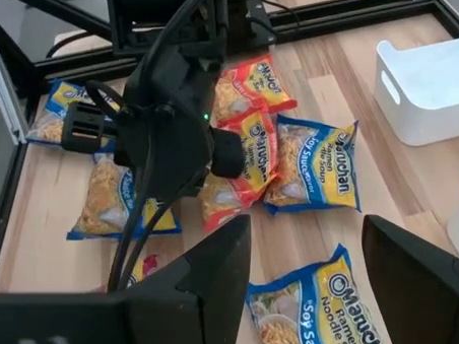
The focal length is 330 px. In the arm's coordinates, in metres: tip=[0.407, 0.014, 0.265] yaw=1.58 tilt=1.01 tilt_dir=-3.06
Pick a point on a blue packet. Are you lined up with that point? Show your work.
Blue packet: pixel (310, 315)
Where the gripper would land, going straight down: below the image
Error right in the image: about -0.006 m
Error up in the image: about 0.029 m
Image right, in the arm's axes = (cos(yaw), sin(yaw)) = (cos(1.58), sin(1.58)) = (-0.009, 1.000)
Image up, in the arm's axes = (-sin(yaw), cos(yaw)) = (-1.000, -0.009)
Move = error right * image right + error up * image up = -0.006 * (-0.009, 1.000) + 0.029 * (-1.000, -0.009) = (-0.029, -0.006) m
New position = tip + move = (0.407, 0.014) + (-0.029, -0.006) = (0.378, 0.008) m
Length of the move = sqrt((-0.029)^2 + (-0.006)^2) = 0.030 m
Lined up (within 0.02 m)? 0.030 >= 0.02, so no
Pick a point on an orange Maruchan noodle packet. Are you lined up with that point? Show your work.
Orange Maruchan noodle packet: pixel (249, 86)
Where the gripper would land, going straight down: below the image
Error right in the image: about -0.076 m
Error up in the image: about 0.344 m
Image right, in the arm's axes = (cos(yaw), sin(yaw)) = (cos(1.58), sin(1.58)) = (-0.009, 1.000)
Image up, in the arm's axes = (-sin(yaw), cos(yaw)) = (-1.000, -0.009)
Move = error right * image right + error up * image up = -0.076 * (-0.009, 1.000) + 0.344 * (-1.000, -0.009) = (-0.343, -0.079) m
New position = tip + move = (0.407, 0.014) + (-0.343, -0.079) = (0.064, -0.065) m
Length of the move = sqrt((-0.343)^2 + (-0.079)^2) = 0.352 m
Lined up (within 0.02 m)? 0.352 >= 0.02, so no
